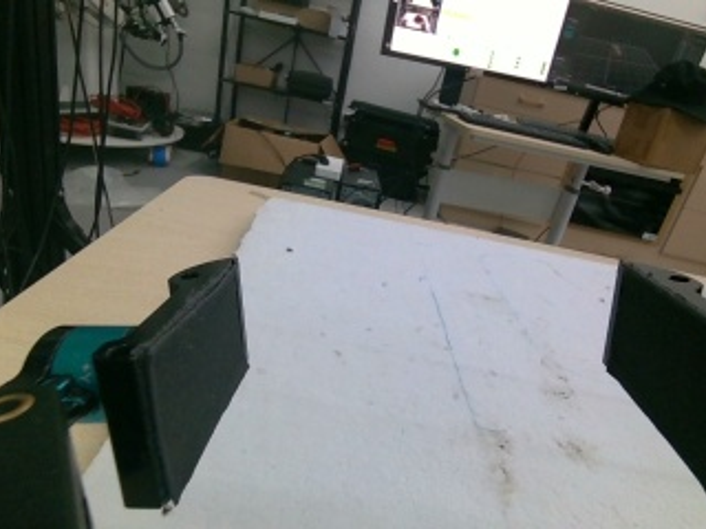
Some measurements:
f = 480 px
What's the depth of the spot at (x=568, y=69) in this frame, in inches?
69.0 in

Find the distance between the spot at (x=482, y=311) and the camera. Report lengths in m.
0.318 m

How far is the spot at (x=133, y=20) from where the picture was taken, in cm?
243.9 cm

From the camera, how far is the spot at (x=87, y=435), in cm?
18.1 cm

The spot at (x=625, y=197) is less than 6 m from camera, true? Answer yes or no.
yes

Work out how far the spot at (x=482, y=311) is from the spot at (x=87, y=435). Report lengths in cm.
23.2 cm

